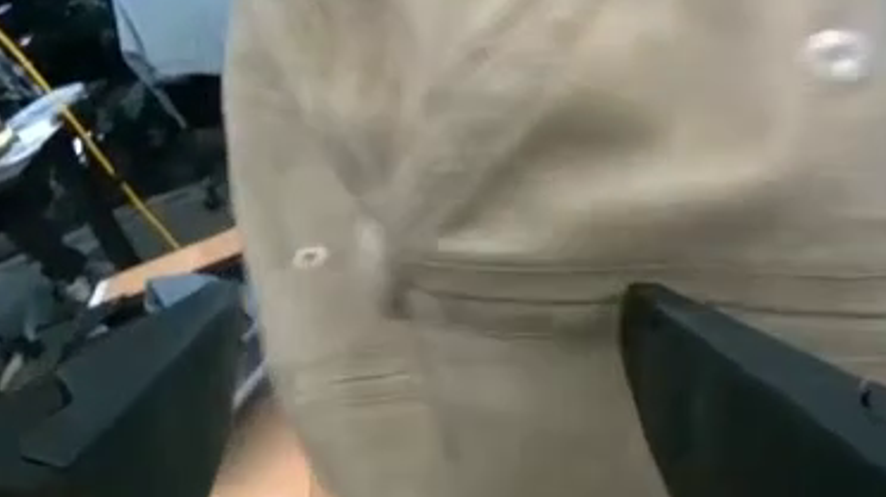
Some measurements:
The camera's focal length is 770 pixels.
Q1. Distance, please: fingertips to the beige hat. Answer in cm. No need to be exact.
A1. 4 cm.

